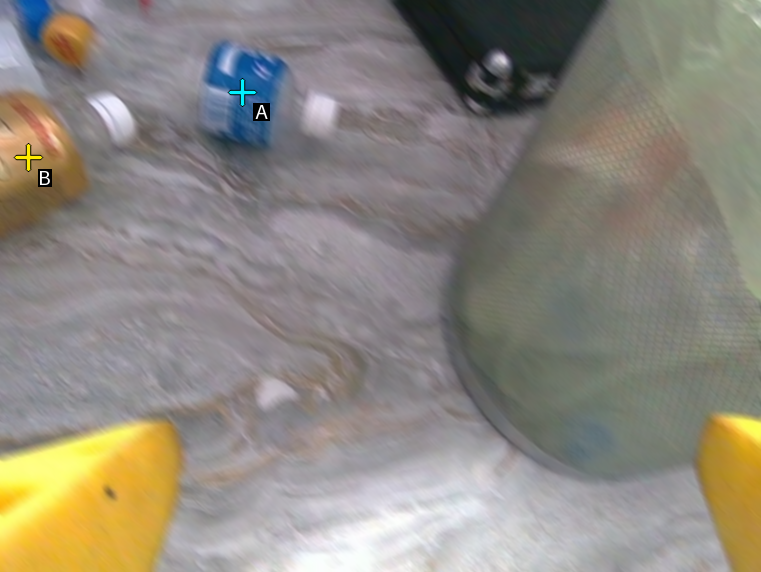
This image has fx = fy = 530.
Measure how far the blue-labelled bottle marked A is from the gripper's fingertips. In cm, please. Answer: 31.4
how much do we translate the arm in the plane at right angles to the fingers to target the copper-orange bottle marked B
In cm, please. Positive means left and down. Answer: +20.9, +0.0
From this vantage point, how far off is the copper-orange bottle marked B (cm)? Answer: 26.7
